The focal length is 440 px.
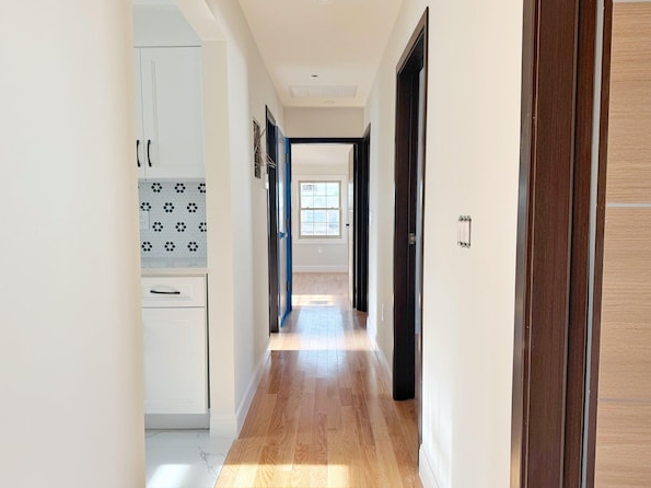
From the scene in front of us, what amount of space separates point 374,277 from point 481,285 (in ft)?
9.30

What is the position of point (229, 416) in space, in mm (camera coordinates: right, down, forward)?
(-518, 928, 2402)

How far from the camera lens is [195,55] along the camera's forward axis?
2534mm

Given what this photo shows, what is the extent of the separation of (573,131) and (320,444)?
1994 mm

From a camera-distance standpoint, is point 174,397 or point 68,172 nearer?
point 68,172

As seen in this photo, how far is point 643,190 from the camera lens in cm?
101

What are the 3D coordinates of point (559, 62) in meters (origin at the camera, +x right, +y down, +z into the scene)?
(0.50, -0.38, 0.94)

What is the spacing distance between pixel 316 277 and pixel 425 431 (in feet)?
22.1

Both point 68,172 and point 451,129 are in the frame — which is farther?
point 451,129

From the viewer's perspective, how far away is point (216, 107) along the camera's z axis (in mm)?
2249

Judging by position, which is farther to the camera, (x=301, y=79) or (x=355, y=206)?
(x=355, y=206)

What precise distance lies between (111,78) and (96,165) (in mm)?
234

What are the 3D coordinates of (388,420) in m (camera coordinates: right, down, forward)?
(0.37, 1.04, 2.62)

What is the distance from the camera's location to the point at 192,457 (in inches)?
87.9

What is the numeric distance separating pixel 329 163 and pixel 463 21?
303 inches

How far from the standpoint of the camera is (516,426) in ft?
3.39

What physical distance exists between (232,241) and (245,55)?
1.29 meters

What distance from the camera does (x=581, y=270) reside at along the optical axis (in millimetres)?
973

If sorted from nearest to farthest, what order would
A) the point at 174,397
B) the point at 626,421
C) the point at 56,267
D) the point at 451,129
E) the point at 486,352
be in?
the point at 56,267, the point at 626,421, the point at 486,352, the point at 451,129, the point at 174,397

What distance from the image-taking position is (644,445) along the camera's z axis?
3.45 ft

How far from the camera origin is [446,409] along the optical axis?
1.67 m

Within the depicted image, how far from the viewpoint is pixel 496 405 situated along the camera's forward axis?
47.0 inches

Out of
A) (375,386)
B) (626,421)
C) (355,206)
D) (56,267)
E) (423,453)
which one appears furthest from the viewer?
(355,206)
